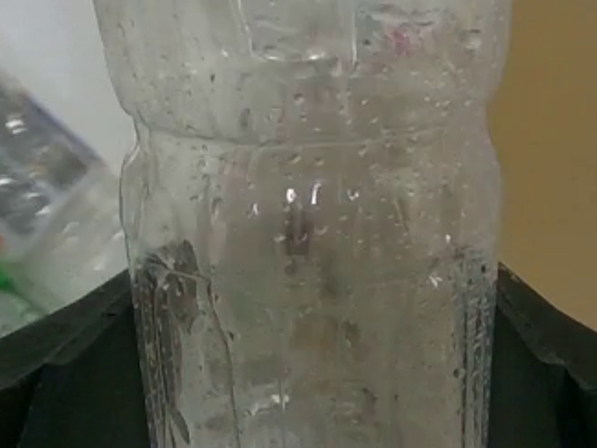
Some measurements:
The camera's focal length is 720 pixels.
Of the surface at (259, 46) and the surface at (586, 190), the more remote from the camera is the surface at (586, 190).
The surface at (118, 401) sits 0.104 metres from the camera.
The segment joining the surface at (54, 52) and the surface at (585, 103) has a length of 0.291 metres.
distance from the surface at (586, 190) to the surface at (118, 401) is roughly 0.342 metres
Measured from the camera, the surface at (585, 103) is 0.365 metres away.
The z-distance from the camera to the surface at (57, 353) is 0.092 metres.
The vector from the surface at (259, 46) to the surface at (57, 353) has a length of 0.048 metres.
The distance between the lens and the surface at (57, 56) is 0.407 metres.
